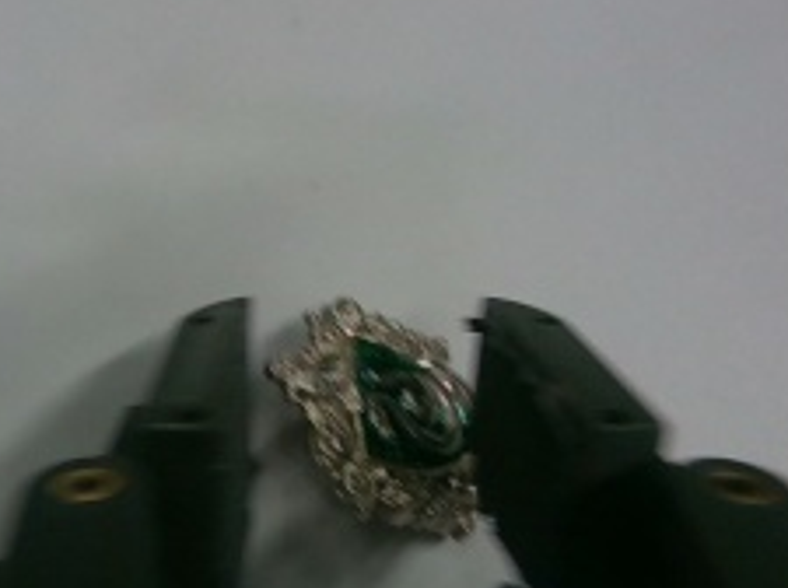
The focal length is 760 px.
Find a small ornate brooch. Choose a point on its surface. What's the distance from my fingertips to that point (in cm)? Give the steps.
Where the fingertips would meet: at (359, 387), depth ≈ 11.4 cm
Small ornate brooch: at (390, 418), depth ≈ 10.8 cm
Ahead = object depth − fingertip depth = 10.8 − 11.4 = -0.6 cm
Right of the fingertips ≈ 0.4 cm
Down from the fingertips ≈ 0.4 cm
Straight-line distance = √(ahead² + right² + down²) = √((-0.6)² + 0.4² + 0.4²) = 0.8 cm
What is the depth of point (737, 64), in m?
0.196
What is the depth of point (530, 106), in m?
0.167
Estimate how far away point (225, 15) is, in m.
0.157
